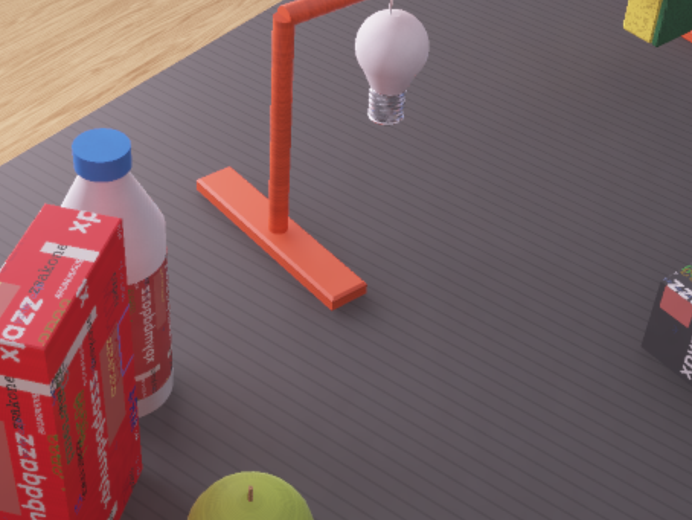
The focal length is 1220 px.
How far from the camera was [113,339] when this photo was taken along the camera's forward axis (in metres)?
0.608

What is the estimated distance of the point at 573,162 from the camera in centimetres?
96.2

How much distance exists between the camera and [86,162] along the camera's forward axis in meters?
0.631

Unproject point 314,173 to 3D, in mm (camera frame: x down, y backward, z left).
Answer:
(-66, -932, 24)

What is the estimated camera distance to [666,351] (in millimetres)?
789

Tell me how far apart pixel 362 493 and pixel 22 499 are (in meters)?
0.201

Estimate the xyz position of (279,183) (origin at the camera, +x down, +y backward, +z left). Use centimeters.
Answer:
(-5.1, -82.7, 4.5)

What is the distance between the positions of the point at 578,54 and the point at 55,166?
0.469 m

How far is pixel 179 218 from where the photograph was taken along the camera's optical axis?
34.70 inches

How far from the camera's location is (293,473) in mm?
713

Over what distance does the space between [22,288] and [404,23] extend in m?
0.362

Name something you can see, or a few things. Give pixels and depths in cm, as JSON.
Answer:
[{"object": "bulb", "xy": [390, 61], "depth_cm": 80.9}, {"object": "box", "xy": [57, 395], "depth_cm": 54.4}]

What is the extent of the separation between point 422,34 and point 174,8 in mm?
1776

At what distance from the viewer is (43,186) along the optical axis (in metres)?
0.900

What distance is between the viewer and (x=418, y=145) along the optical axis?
96.6 cm
